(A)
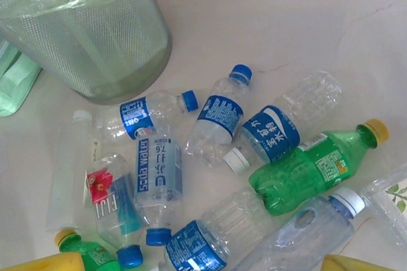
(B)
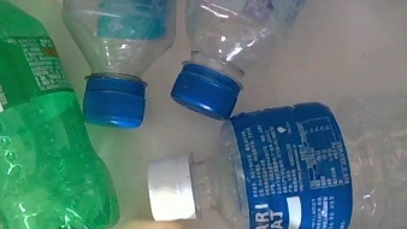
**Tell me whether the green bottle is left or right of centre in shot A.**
Right

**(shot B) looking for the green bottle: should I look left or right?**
Left

